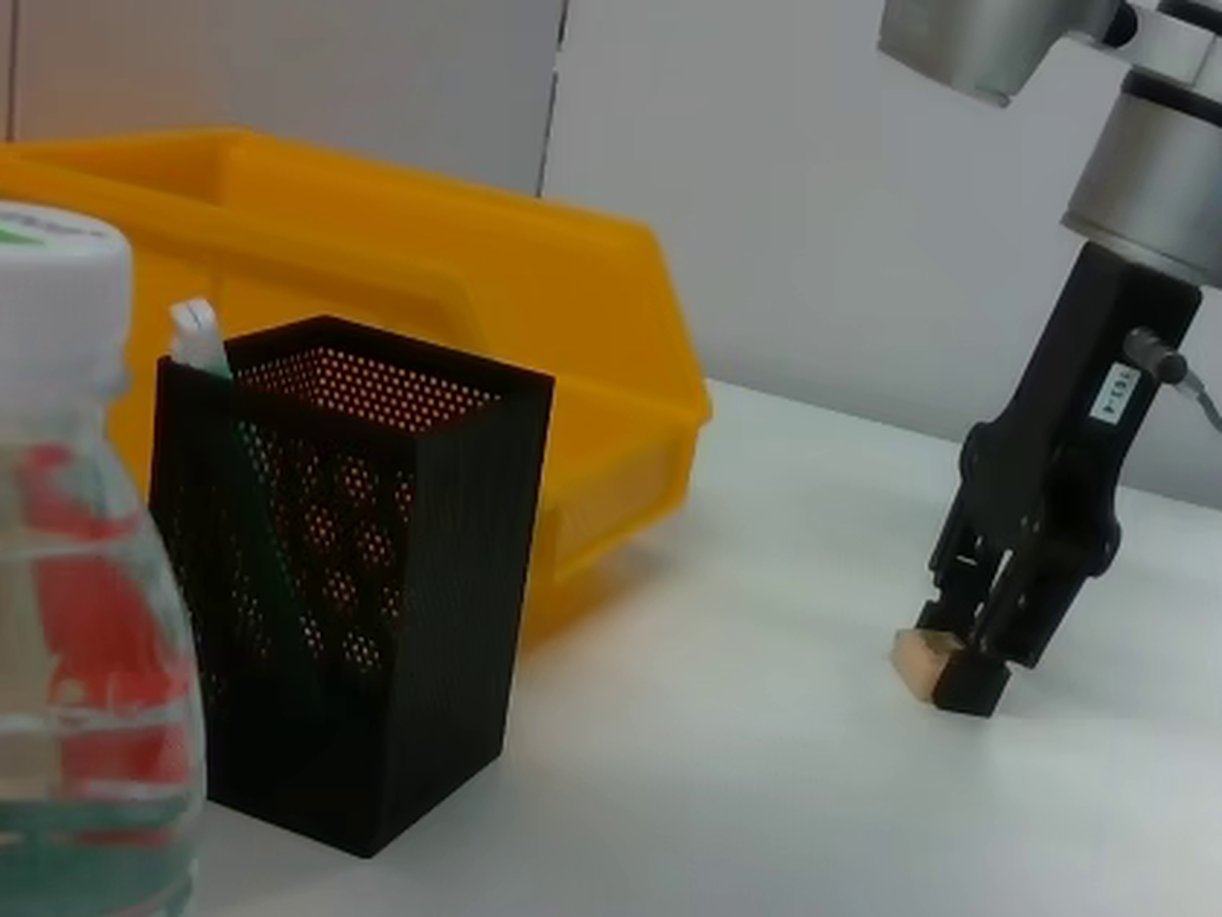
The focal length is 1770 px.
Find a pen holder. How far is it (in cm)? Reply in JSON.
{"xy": [341, 487], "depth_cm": 40.4}
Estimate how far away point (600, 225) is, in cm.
62.8
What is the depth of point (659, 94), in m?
0.931
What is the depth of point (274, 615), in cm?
42.1
